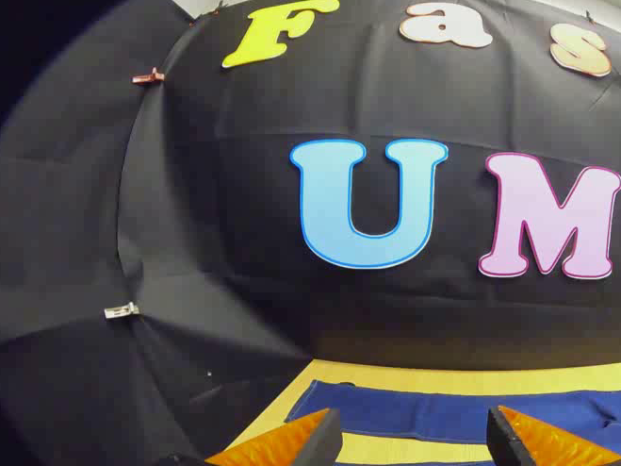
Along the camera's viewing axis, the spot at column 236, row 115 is 25 in out.
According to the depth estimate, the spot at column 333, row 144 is 23 in from the camera.
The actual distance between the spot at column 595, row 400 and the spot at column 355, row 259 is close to 27 in.
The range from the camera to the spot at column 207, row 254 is 29 in.
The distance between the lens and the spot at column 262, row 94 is 24 in.
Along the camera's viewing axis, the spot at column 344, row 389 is 24 in out.
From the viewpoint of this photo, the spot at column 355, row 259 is 24 in away.
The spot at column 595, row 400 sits 13 in from the camera.
